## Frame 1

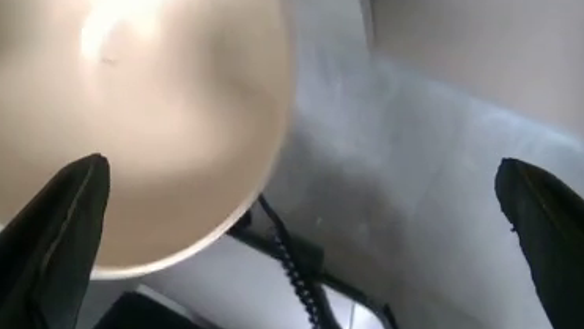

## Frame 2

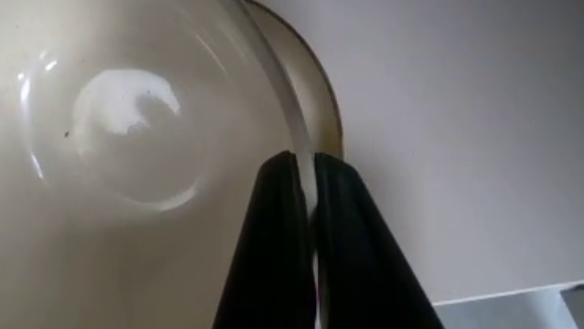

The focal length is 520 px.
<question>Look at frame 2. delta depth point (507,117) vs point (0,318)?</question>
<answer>My estimate is 3.8 centimeters.</answer>
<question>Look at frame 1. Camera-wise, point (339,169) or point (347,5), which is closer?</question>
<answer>It looks like point (347,5) is nearer.</answer>
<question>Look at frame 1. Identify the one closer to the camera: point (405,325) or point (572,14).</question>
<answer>Should be point (572,14).</answer>
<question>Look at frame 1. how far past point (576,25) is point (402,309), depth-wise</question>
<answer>I'd say 34.5 centimeters.</answer>
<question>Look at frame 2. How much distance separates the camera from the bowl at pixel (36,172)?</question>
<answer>17.4 centimeters.</answer>
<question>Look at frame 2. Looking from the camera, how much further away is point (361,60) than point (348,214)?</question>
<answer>That's about 11.7 centimeters.</answer>
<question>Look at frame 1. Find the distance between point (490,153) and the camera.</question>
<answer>Depth: 69.2 centimeters.</answer>
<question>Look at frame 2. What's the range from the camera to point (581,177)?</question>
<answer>Around 18.3 centimeters.</answer>
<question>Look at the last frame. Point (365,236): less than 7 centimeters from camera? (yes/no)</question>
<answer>no</answer>
